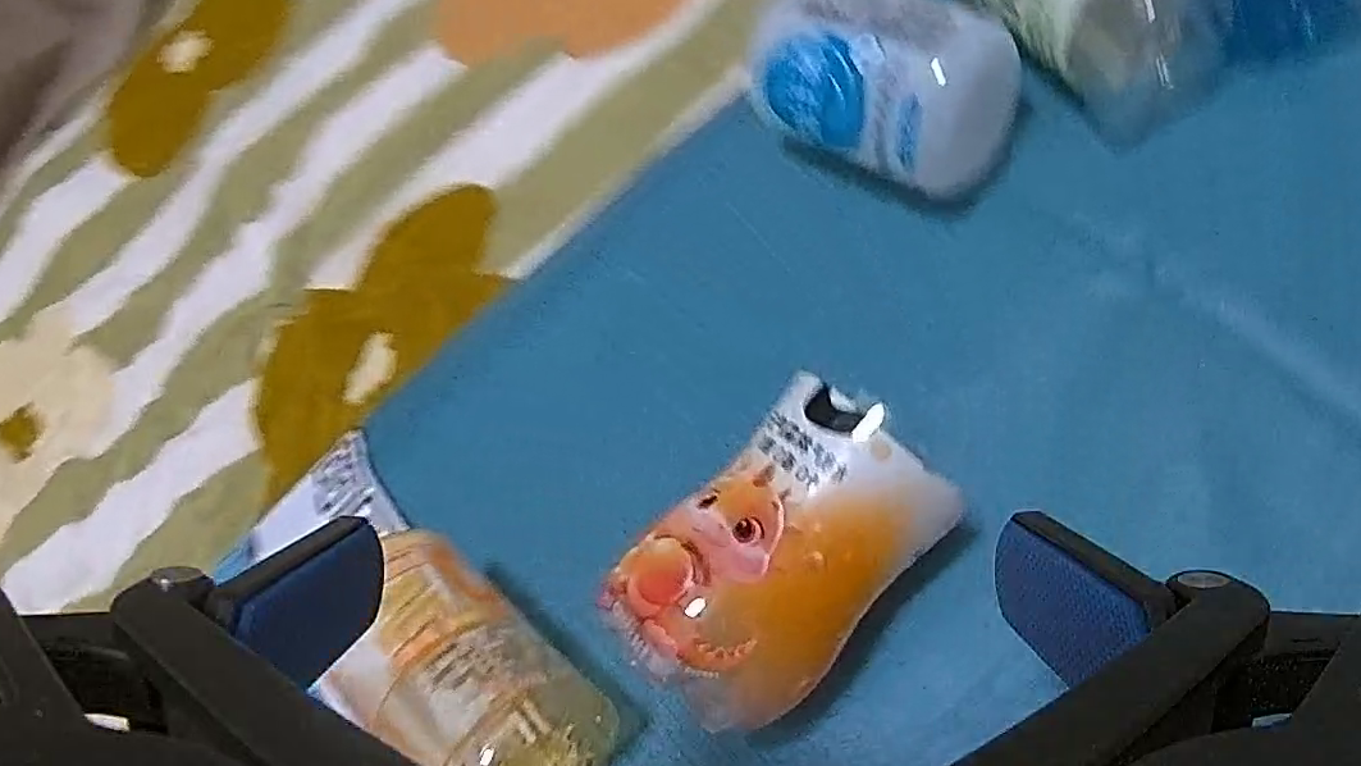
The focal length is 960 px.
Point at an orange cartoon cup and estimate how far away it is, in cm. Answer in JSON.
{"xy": [773, 579], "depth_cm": 21.3}
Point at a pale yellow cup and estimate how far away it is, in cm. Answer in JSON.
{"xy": [466, 669], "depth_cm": 22.8}
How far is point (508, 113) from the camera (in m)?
0.70
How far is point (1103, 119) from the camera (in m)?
0.30
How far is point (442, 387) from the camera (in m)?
0.35
